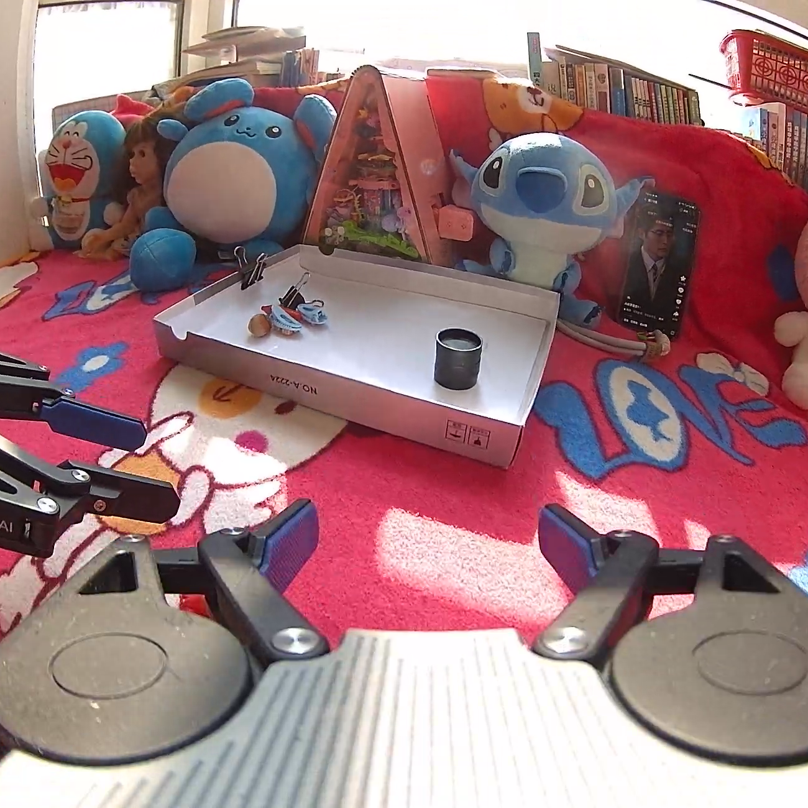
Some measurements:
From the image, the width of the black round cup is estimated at 3.1cm.
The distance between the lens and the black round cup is 33.6cm.
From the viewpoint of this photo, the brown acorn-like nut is 36.9cm away.
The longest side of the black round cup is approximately 4.6cm.
